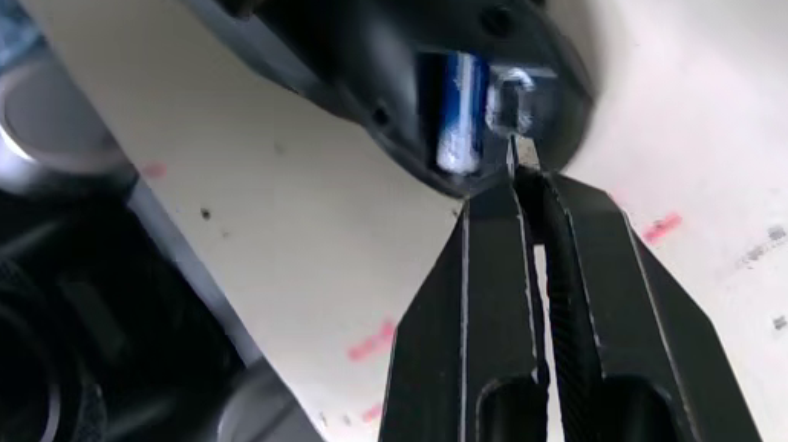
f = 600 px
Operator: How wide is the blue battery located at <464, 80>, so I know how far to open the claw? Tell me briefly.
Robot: The true width of the blue battery located at <464, 80> is 1.2 cm.
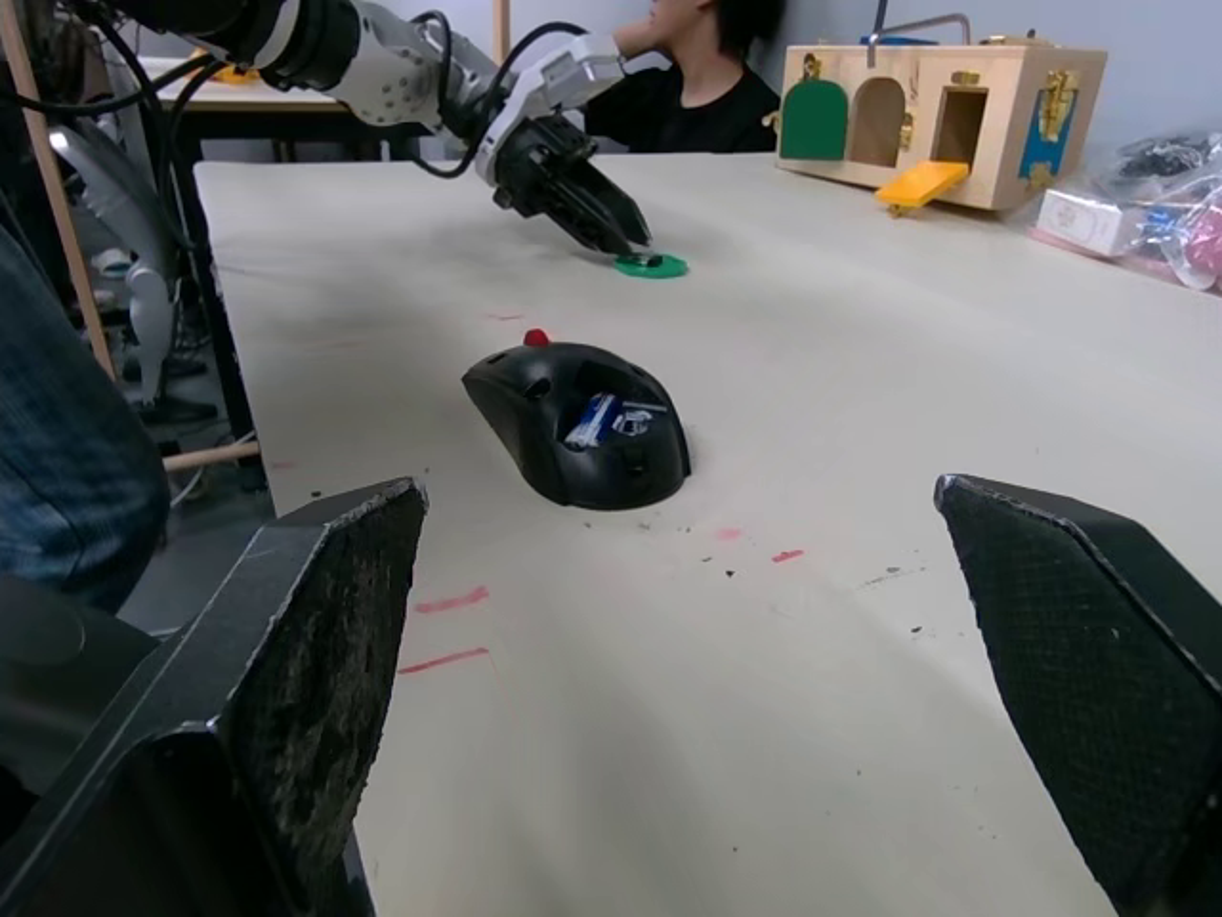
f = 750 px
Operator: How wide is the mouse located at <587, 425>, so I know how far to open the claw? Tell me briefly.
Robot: The true width of the mouse located at <587, 425> is 5.9 cm.
